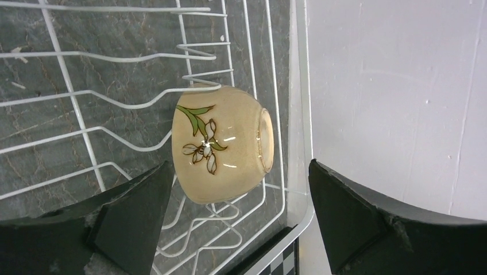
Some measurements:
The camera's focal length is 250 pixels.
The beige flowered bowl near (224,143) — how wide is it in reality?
8.1cm.
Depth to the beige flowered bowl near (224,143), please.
17.8cm.
